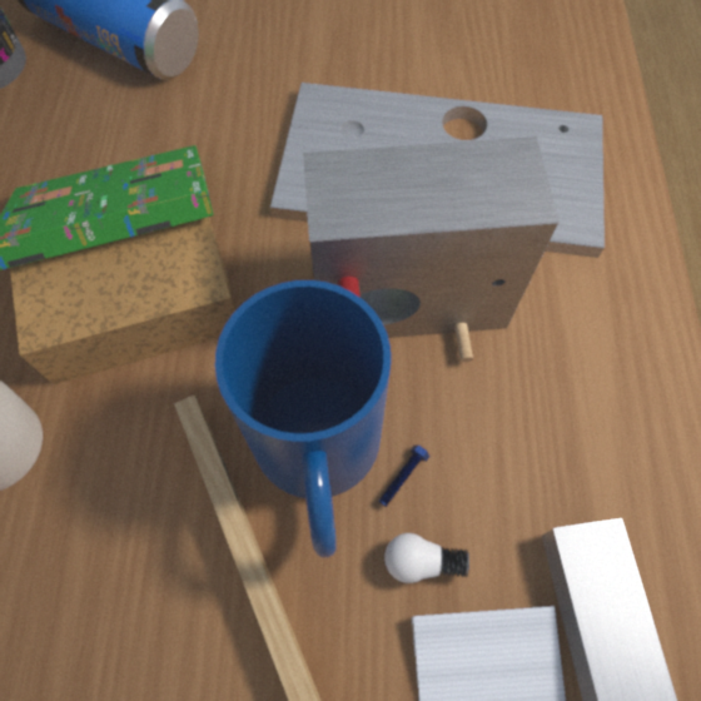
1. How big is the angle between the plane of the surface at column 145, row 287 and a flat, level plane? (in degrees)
0
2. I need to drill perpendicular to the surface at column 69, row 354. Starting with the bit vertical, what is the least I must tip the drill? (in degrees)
90
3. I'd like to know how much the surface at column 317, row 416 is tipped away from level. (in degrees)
0
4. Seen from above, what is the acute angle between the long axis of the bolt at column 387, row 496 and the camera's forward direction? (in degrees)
38
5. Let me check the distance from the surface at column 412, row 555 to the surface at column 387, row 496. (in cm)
3.7
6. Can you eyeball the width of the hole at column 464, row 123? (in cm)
3.1
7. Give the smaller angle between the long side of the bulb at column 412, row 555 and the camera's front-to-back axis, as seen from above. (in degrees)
84
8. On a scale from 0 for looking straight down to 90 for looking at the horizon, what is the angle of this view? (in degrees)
25
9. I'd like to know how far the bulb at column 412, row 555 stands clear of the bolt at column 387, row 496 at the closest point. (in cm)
1.7
